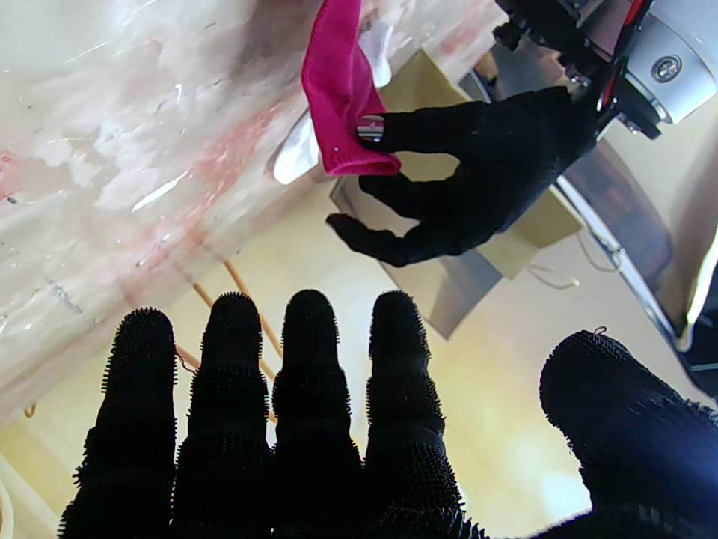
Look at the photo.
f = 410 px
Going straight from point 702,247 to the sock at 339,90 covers 193.1 cm.
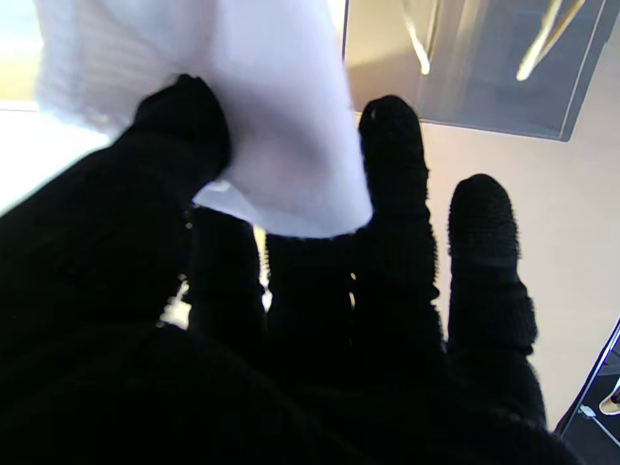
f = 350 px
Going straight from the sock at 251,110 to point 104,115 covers 5.5 cm.
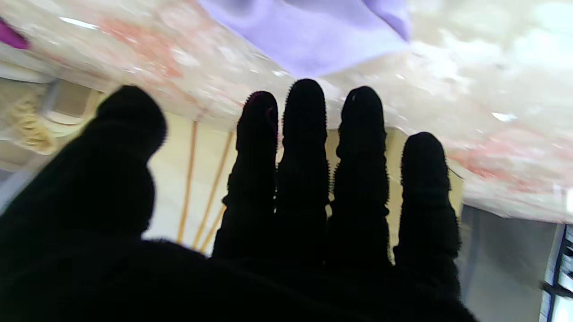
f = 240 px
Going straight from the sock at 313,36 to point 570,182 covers 33.4 cm.
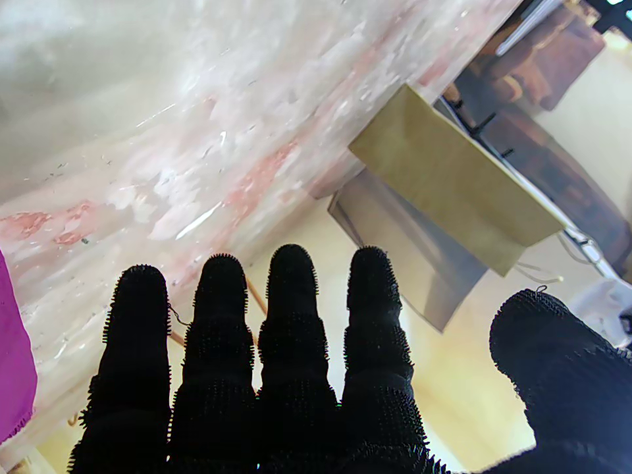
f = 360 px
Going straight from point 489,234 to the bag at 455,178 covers 8.8 cm.
